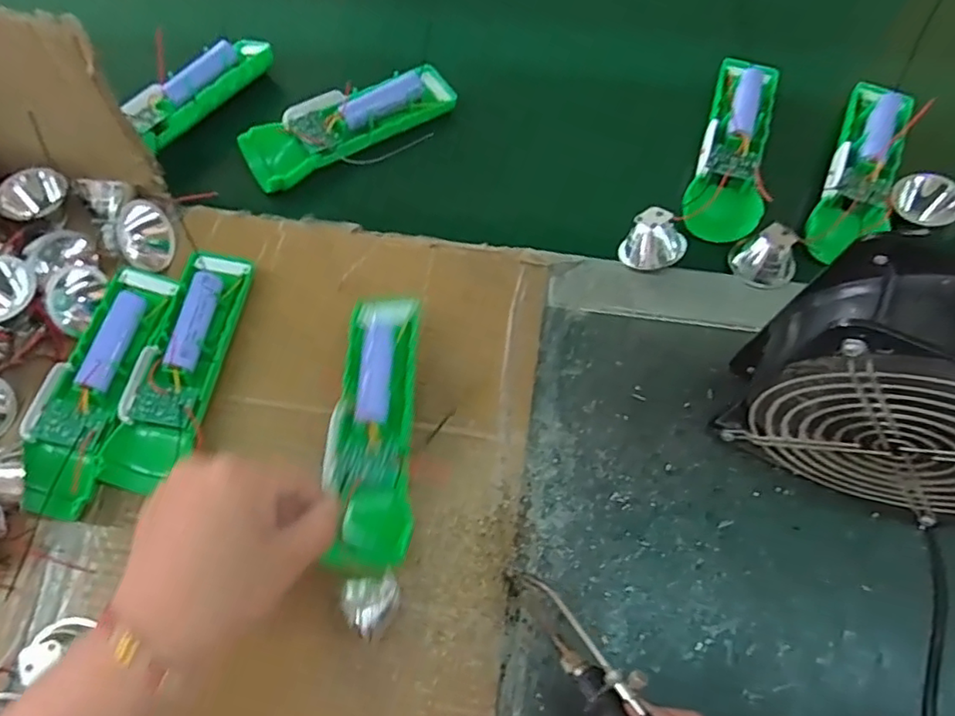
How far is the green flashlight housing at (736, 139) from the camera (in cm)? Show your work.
Opposite edges: (763, 65), (712, 243)
Actual span: about 13.1 cm
Span in pixels = sqrt((763 - 712)^2 + (243 - 65)^2) = 185 px
Focal length: about 600 px
Distance from the camera = focal length * actual span / span in pixels = 600 * 13.1 / 185 = 42.5 cm
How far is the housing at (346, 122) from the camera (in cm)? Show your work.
Opposite edges: (247, 167), (441, 76)
Actual span: about 15.6 cm
Span in pixels = sqrt((441 - 247)^2 + (167 - 76)^2) = 214 px
Distance from the camera = focal length * actual span / span in pixels = 600 * 15.6 / 214 = 43.7 cm
